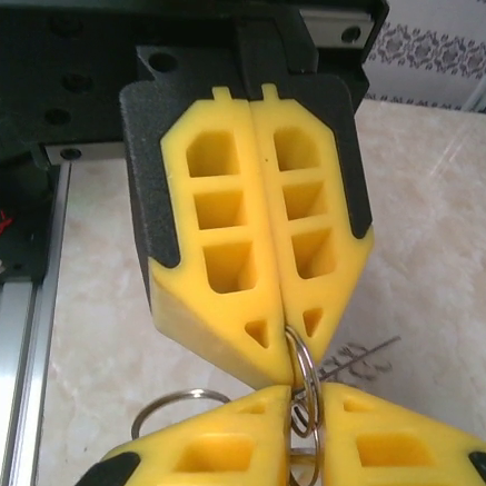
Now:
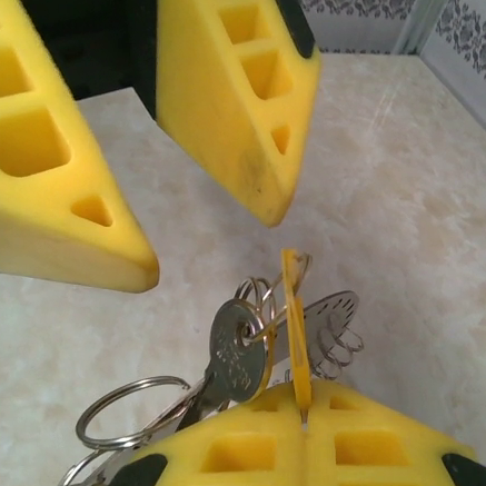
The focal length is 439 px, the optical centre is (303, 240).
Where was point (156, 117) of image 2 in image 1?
moved
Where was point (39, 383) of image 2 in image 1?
[125, 381]
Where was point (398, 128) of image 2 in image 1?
[463, 185]
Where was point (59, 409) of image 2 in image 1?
[139, 408]
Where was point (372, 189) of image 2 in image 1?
[433, 242]
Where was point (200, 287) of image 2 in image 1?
hidden
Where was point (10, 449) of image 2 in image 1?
[97, 436]
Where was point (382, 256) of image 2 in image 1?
[436, 309]
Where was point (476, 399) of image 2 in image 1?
out of view
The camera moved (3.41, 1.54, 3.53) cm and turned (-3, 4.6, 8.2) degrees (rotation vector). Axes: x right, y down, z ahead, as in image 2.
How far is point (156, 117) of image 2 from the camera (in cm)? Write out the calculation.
In image 1: it moved, so can't triangulate
Estimated depth ≈ 13.6 cm
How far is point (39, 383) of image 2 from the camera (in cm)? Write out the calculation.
In image 1: (125, 381)
Lens distortion: small
Corrected for the turn = (125, 381) rotated by (3, -4.6, -8.2) degrees = (107, 387)
Parallax in x = 107 - 39 = 68 px
Pixels from centre = 107 - 303 = -196 px
Depth = (focal length * move right - pixels from centre * move ahead) / parallax = (439 * 3.41 - (-196) * 3.53) / 68 = (1496.99 - (-691.88)) / 68 = 2188.87 / 68 = 32.2 cm
